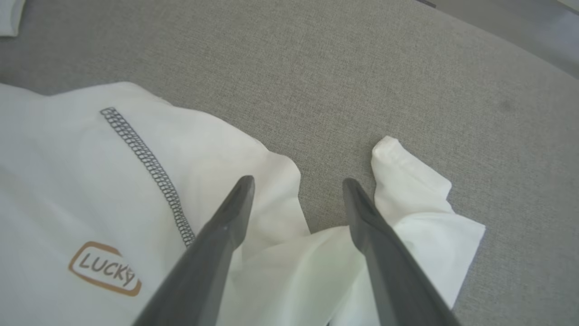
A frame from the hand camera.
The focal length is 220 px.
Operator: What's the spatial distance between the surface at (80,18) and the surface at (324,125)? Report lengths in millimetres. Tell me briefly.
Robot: I'd say 211 millimeters.
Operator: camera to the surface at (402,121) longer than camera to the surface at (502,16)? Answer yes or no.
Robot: no
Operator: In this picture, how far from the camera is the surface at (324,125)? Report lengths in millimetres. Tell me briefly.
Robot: 168 millimeters, roughly.
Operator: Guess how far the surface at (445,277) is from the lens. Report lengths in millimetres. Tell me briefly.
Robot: Close to 147 millimeters.
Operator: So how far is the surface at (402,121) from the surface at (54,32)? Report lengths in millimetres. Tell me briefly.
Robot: Approximately 284 millimeters.
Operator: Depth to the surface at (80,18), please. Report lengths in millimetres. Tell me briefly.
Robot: 166 millimeters.
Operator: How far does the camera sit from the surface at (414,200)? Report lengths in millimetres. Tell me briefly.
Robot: Estimated at 155 millimeters.
